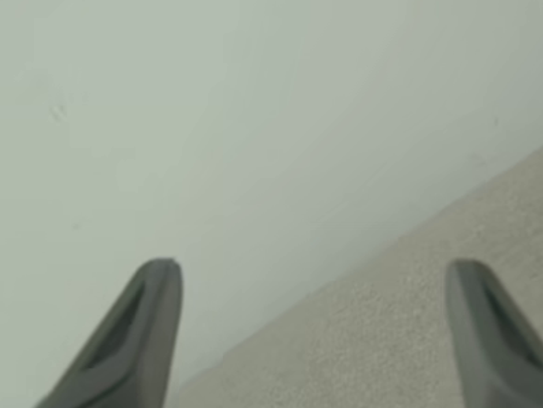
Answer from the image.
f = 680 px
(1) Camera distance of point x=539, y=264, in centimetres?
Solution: It's roughly 32.9 cm from the lens.
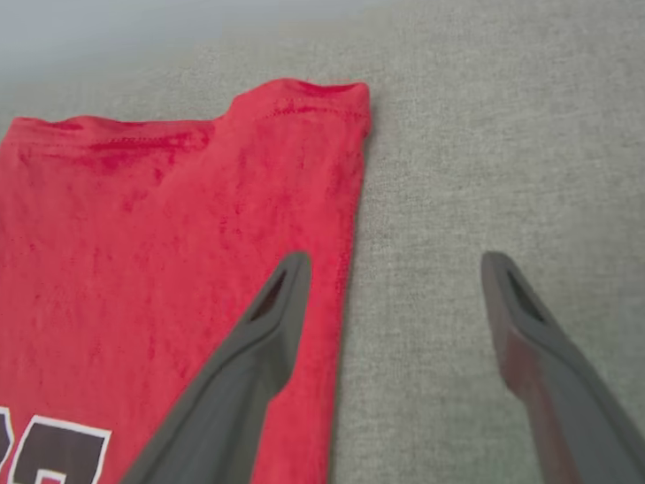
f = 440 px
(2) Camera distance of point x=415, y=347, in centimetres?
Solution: It's roughly 15.0 cm from the lens.
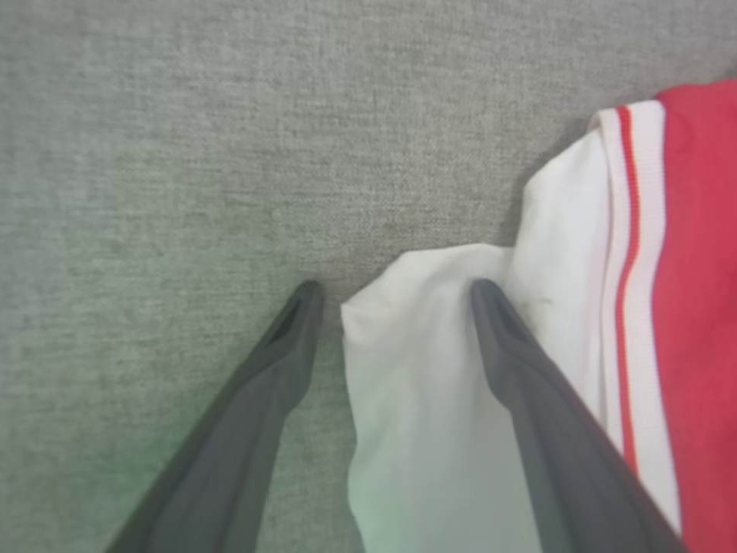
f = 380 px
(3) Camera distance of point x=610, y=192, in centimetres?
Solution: It's roughly 9.5 cm from the lens.
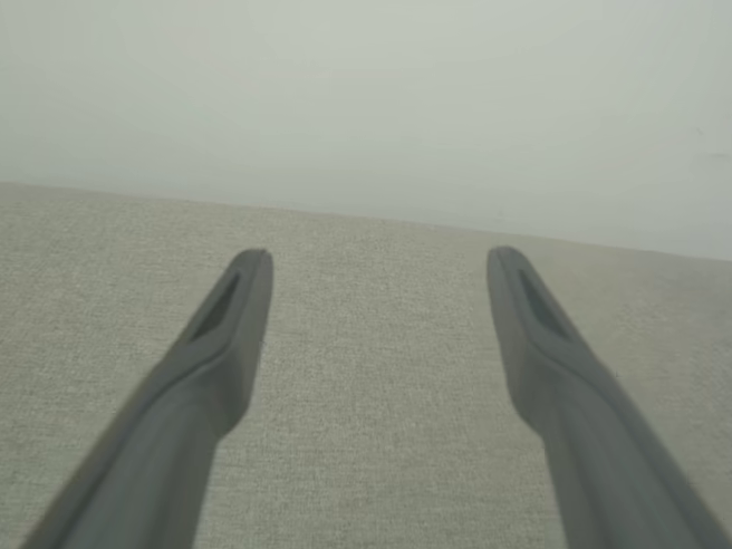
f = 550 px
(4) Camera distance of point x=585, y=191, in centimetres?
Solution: It's roughly 67.7 cm from the lens.
